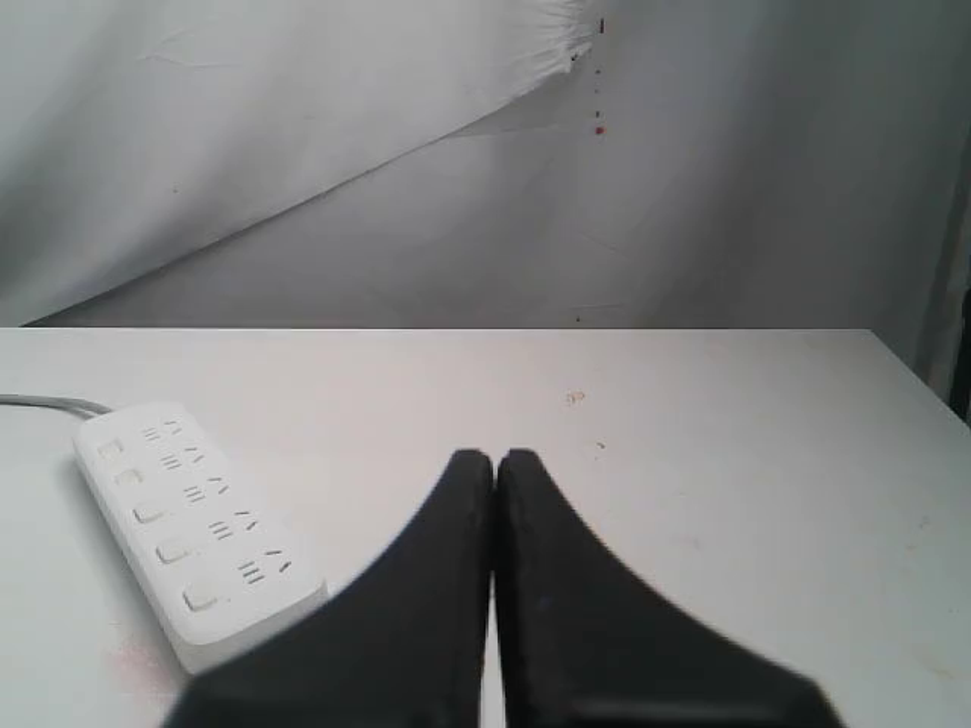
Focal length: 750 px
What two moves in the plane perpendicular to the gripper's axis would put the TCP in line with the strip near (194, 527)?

left 15.9 cm and down 17.2 cm

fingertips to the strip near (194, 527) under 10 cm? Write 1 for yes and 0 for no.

0

